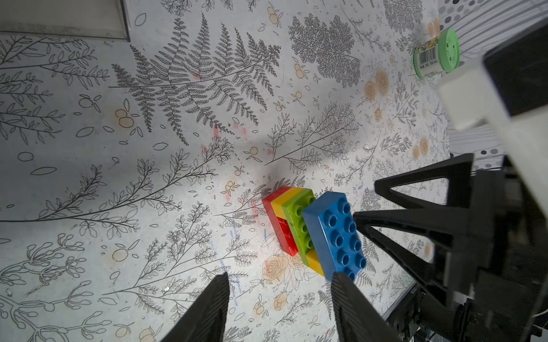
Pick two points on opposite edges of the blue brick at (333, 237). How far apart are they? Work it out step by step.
Actual span ~ 3.4 cm
Opposite edges: (313, 245), (356, 230)
Apparent span = sqrt((356 - 313)**2 + (245 - 230)**2) = 46 px
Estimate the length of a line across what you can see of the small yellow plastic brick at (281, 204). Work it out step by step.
Actual span ~ 3.1 cm
Opposite edges: (276, 215), (291, 187)
Apparent span = sqrt((291 - 276)**2 + (215 - 187)**2) = 32 px
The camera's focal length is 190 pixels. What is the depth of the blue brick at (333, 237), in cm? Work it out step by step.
Distance from the camera = focal length * actual span / apparent span = 190 * 3.4 / 46 = 14.0 cm
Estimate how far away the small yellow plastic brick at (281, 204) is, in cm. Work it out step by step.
Distance from the camera = focal length * actual span / apparent span = 190 * 3.1 / 32 = 18.4 cm
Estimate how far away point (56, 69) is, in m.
0.126
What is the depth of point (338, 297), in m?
0.085
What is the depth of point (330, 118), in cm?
26.1
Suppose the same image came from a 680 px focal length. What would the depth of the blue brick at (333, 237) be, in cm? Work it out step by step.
Distance from the camera = focal length * actual span / apparent span = 680 * 3.4 / 46 = 50.3 cm
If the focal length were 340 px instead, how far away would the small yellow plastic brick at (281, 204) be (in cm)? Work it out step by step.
Distance from the camera = focal length * actual span / apparent span = 340 * 3.1 / 32 = 32.9 cm
